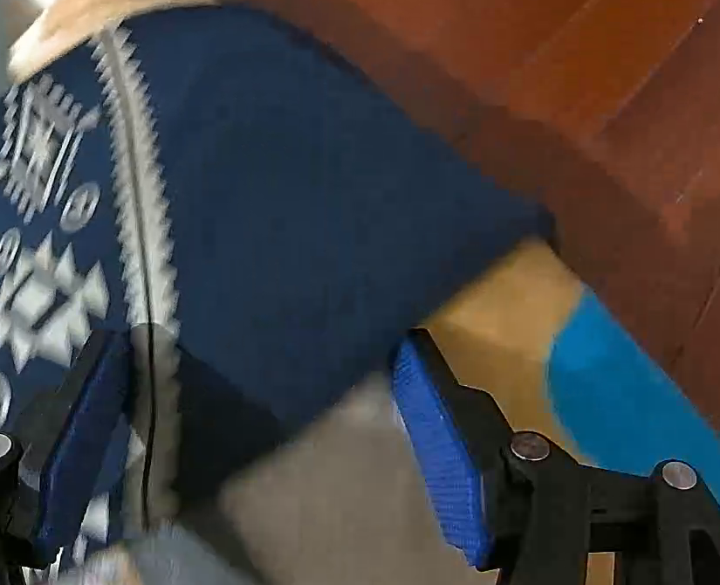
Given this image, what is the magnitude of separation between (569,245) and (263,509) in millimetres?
536

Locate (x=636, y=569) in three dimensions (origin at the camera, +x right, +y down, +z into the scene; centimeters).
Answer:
(4.4, 4.3, 6.7)

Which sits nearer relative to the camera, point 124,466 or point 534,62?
point 124,466

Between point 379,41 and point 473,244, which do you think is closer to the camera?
point 473,244

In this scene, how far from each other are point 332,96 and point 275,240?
1.69 inches

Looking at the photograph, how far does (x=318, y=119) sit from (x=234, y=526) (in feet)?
0.316

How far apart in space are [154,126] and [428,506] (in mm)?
116

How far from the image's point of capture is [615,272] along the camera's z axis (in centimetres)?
54.6

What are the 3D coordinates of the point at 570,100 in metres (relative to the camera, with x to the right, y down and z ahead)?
(0.259, -0.213, 0.578)

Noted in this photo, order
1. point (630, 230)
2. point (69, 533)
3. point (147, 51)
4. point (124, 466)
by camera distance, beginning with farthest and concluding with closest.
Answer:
point (630, 230)
point (147, 51)
point (124, 466)
point (69, 533)

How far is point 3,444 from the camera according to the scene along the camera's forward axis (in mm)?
69

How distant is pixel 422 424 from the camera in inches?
3.83

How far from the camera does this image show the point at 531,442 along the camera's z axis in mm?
84

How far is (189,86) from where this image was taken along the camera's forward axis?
13.6cm

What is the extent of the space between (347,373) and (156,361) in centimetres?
4.2

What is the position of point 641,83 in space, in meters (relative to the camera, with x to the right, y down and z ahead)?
(0.349, -0.227, 0.546)

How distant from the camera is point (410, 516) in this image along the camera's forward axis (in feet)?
0.333

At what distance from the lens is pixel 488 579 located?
0.313 feet

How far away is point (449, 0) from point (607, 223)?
36.1 cm

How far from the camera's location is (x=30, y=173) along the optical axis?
0.135m

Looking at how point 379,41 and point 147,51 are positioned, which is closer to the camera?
point 147,51

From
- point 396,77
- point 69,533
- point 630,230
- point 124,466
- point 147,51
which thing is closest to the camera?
point 69,533

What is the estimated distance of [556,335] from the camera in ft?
0.356
